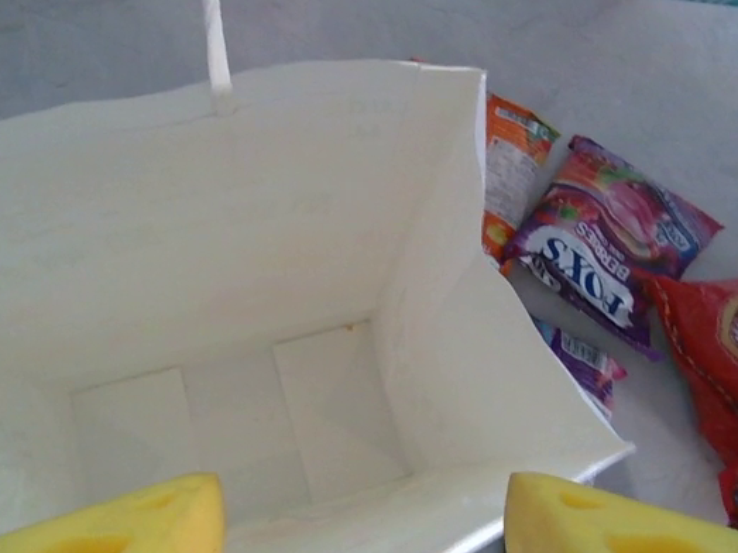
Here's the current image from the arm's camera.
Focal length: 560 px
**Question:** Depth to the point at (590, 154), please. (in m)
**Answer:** about 0.437 metres

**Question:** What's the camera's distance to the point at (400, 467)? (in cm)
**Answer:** about 36.6 centimetres

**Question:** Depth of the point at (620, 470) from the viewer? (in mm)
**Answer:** about 378 millimetres

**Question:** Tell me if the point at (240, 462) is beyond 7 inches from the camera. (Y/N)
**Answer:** Y

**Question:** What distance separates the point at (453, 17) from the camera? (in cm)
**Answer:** about 49.6 centimetres

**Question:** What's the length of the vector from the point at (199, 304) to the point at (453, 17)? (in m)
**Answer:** about 0.368 metres

